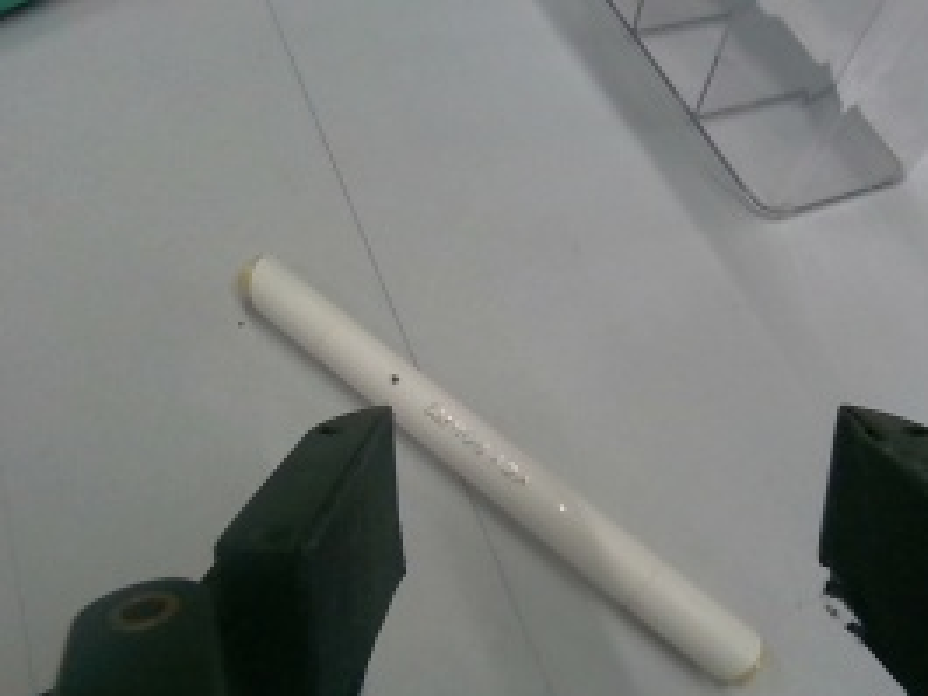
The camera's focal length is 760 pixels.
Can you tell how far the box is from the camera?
19.6 centimetres
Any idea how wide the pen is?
1.3 centimetres
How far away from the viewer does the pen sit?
16.5 centimetres
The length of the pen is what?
14.5 centimetres
